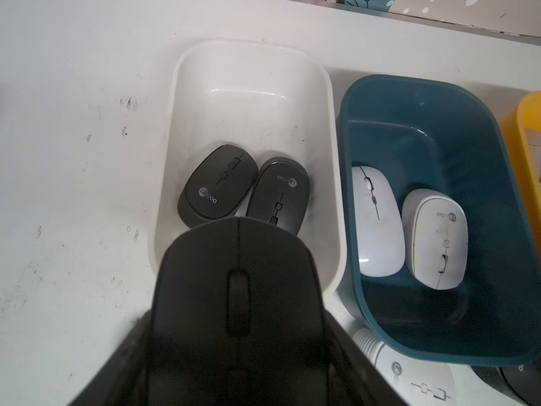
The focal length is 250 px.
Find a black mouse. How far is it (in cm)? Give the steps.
Pixel: (221, 180)
Edges: (192, 173), (239, 203)
Size in the image = √((239 - 192)² + (203 - 173)²) = 56 px
Physical size ≈ 5.6 cm
Distance = focal length × physical size / size in the image = 250 × 5.6 / 56 = 25.0 cm
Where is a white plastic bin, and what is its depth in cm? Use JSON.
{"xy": [250, 97], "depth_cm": 31.2}
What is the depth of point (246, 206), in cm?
26.4
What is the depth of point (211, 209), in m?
0.239
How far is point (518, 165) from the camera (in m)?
0.248
